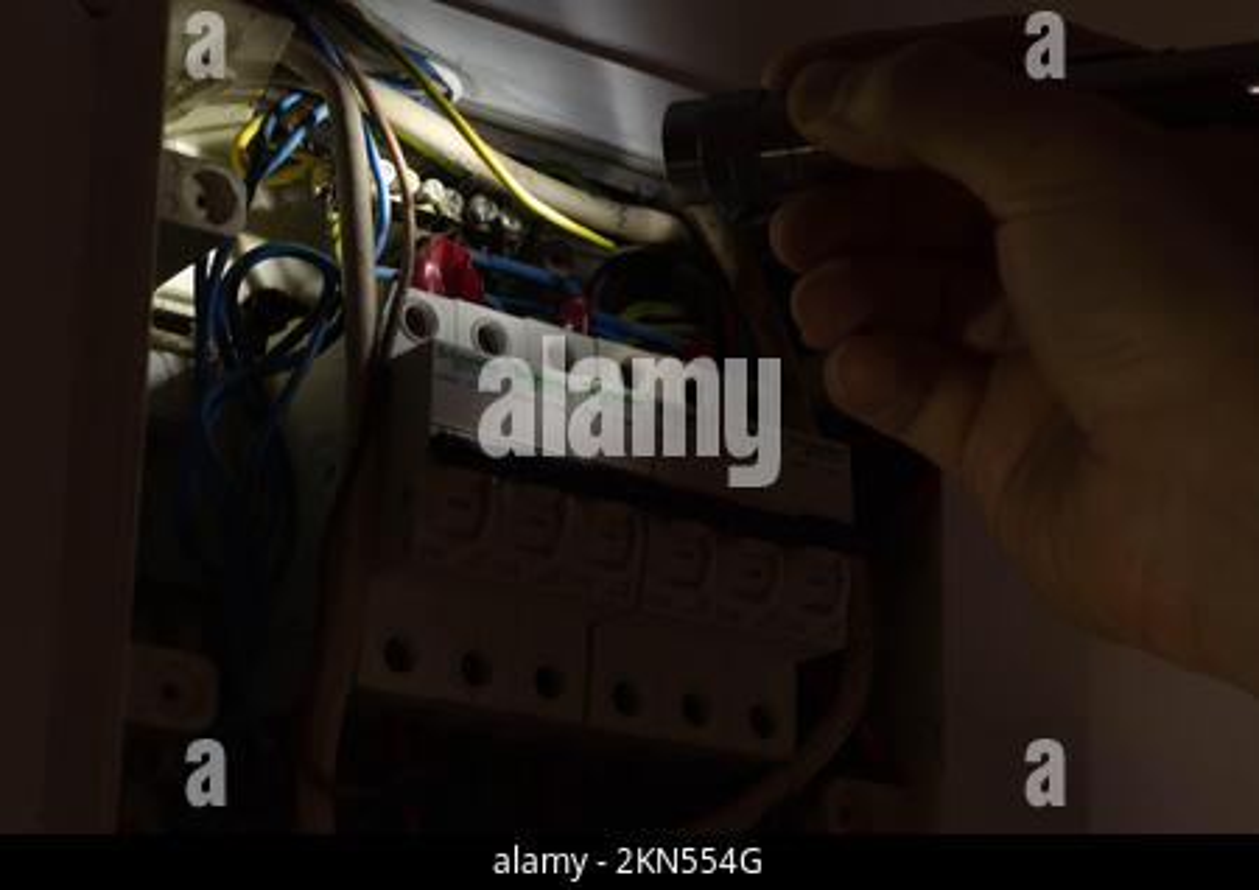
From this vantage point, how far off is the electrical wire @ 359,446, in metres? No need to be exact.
around 0.88 m

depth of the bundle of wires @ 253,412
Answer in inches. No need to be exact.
around 35 in

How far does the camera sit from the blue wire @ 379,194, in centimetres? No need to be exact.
around 90 cm

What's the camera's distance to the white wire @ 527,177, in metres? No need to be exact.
around 0.94 m

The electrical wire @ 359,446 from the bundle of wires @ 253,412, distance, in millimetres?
around 41 mm

